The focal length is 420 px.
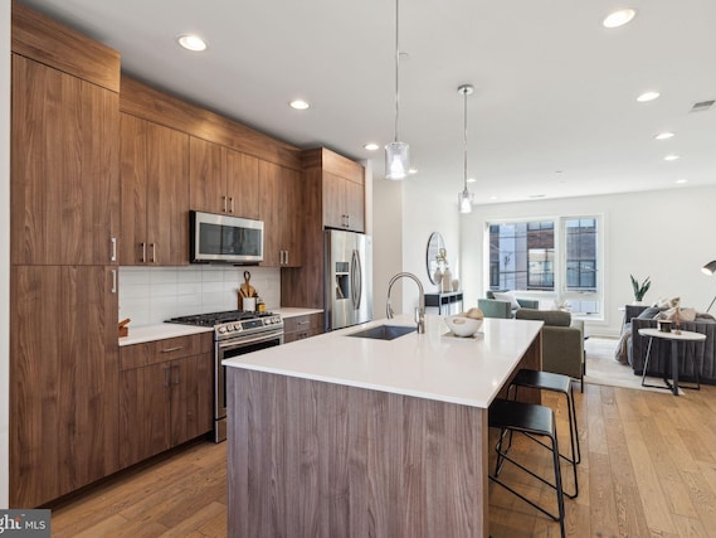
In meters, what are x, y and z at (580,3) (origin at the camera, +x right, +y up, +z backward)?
(1.10, 1.31, -2.03)

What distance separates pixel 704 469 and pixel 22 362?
3.95m

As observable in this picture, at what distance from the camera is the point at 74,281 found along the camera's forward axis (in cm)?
228

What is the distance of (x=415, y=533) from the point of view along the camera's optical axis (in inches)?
58.7

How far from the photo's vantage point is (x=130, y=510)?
2.27 metres

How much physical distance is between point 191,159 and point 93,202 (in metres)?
0.99

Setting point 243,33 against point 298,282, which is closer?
point 243,33

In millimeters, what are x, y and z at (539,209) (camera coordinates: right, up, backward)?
(3585, 1169, -8164)

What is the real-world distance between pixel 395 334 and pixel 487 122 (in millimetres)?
2142

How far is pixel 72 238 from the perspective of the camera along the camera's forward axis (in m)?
2.26

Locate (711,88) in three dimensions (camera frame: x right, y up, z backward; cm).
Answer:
(258, 131, -299)

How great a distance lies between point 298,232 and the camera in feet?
14.3

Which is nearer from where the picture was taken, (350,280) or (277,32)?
(277,32)

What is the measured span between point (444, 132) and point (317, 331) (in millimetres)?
2324

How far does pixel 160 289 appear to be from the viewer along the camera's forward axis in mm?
3351

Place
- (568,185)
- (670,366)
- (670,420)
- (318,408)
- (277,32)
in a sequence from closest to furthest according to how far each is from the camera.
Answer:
(318,408)
(277,32)
(670,420)
(670,366)
(568,185)

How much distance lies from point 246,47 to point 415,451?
239 cm

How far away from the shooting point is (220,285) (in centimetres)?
389

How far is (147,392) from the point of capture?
2.67 metres

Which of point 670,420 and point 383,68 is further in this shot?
point 670,420

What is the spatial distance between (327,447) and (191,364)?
166 cm

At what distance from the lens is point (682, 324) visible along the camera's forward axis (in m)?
4.40

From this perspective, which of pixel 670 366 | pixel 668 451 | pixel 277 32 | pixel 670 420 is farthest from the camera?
pixel 670 366
